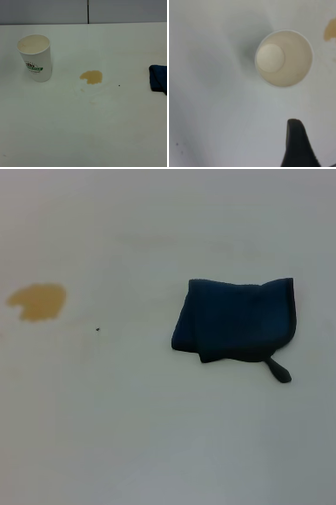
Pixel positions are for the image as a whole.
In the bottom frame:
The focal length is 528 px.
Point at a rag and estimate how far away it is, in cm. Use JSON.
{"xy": [235, 319], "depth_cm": 58.0}
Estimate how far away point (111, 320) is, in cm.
61.6
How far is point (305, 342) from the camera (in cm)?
58.0
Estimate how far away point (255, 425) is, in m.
0.526
